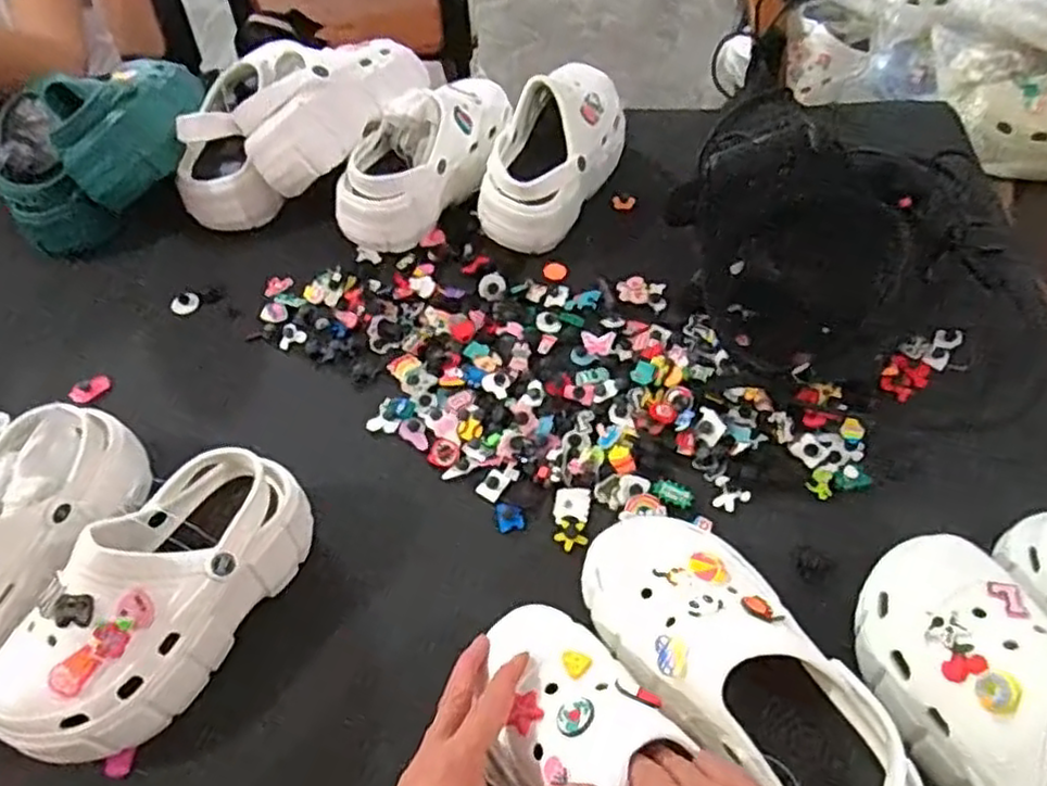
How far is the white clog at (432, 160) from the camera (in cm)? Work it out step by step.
Opposite edges: (342, 233), (498, 84)
Physical size ~ 23.0 cm
Size in the image = sqrt((498 - 342)**2 + (233 - 84)**2) = 216 px
Focal length ~ 760 px
Distance = focal length * physical size / size in the image = 760 * 23.0 / 216 = 80.9 cm
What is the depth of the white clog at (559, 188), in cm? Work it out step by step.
Opposite edges: (601, 70), (504, 247)
Physical size ~ 21.6 cm
Size in the image = sqrt((601 - 504)**2 + (247 - 70)**2) = 202 px
Distance = focal length * physical size / size in the image = 760 * 21.6 / 202 = 81.3 cm
